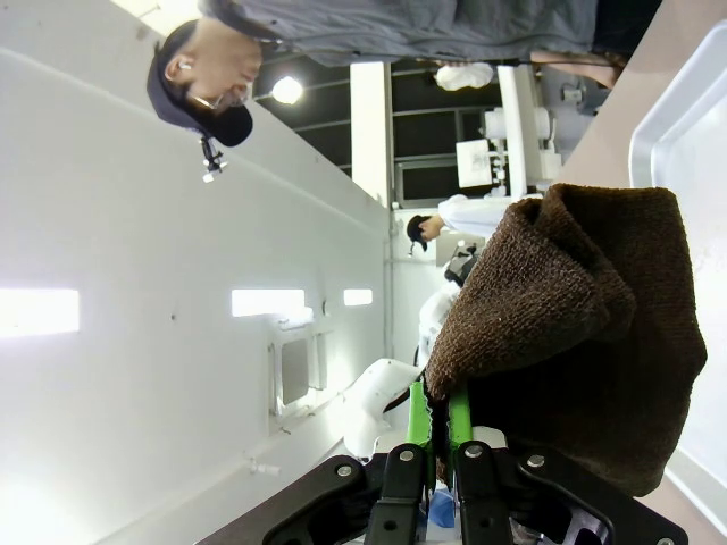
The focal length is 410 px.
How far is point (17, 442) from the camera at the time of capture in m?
1.066

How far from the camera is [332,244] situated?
14.051 ft

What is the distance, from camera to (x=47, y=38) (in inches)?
44.58

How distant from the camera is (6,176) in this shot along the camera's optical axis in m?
1.083

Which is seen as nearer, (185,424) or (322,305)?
(185,424)

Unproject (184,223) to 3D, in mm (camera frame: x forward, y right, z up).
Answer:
(2155, -960, 343)

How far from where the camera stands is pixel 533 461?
3.46 inches

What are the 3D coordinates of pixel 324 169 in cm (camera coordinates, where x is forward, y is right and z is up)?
(416.9, -34.3, 119.1)

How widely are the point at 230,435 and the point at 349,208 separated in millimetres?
3138

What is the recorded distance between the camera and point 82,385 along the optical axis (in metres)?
1.429

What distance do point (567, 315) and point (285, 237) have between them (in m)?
3.300

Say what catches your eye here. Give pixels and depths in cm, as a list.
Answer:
- dark brown cloth (568, 329): 10.9 cm

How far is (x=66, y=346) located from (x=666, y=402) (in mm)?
1807

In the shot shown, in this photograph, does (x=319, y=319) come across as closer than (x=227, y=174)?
No

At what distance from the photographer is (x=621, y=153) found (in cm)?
47.7

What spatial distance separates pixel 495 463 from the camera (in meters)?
0.091

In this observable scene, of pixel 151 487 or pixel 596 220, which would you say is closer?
pixel 596 220

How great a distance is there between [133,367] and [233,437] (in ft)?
3.237
